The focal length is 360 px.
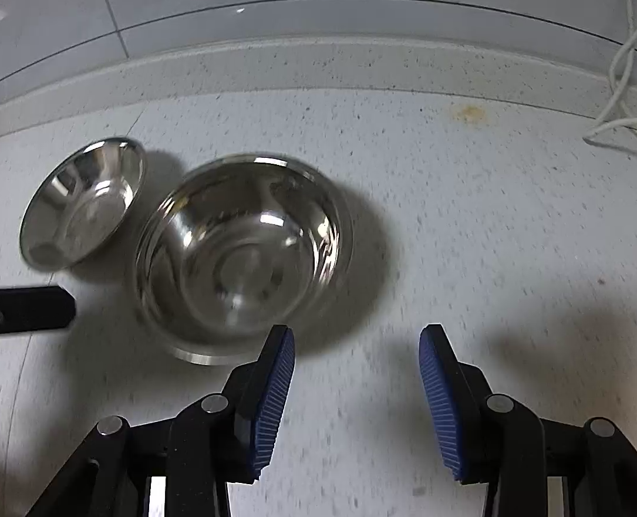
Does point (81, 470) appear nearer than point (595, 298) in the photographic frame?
Yes

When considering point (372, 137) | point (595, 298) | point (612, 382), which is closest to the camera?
point (612, 382)

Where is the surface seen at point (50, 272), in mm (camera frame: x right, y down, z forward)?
(-203, 13, 217)

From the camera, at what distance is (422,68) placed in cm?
27.6

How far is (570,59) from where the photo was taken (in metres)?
0.23

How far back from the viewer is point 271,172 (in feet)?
0.71

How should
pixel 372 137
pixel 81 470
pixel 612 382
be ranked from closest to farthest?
pixel 81 470 < pixel 612 382 < pixel 372 137

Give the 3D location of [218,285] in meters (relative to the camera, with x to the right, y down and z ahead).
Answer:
(-0.059, 0.016, 0.206)

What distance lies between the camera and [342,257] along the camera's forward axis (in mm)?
178

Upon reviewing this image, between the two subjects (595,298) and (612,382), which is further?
(595,298)

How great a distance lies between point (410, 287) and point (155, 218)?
0.16 metres

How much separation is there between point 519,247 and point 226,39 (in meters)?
0.31

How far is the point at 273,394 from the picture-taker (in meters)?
0.10

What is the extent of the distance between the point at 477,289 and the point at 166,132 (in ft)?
0.96

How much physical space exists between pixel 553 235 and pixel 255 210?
0.657 feet

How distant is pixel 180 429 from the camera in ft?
0.23

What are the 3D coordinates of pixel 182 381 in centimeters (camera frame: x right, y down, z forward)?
(-7.8, 7.0, 18.9)

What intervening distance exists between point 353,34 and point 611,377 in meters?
0.33

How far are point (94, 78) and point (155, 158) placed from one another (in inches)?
6.56

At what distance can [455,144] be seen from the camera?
0.26 meters

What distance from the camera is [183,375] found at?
7.48 inches

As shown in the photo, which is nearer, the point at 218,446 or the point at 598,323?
the point at 218,446

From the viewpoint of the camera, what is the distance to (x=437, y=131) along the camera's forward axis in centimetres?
26.6
